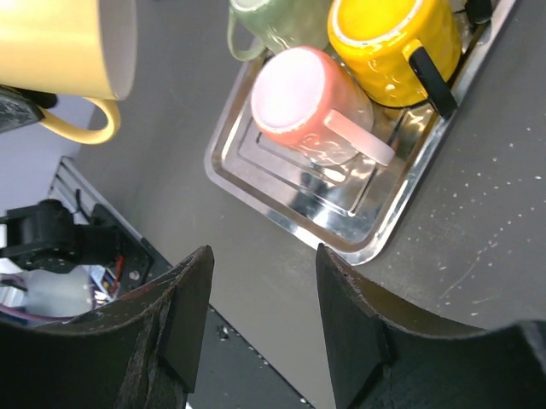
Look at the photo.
The pink mug at (310, 108) vs the handle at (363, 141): smaller in real life is the handle.
In order to be centred horizontally, the handle would have to be shifted to the left.
The yellow mug at (398, 46) is the target; the vertical direction the handle needs to travel in the image is up.
For the green mug at (283, 25) to get to the yellow mug at (398, 46), it must be dragged across the image to the right.
the on-screen vertical direction for getting the green mug at (283, 25) to the handle is down
Which way the pink mug at (310, 108) moves to reach the yellow mug at (398, 46), left or right in the image: right.
The vertical direction in the picture that takes the yellow mug at (398, 46) to the pink mug at (310, 108) is down.
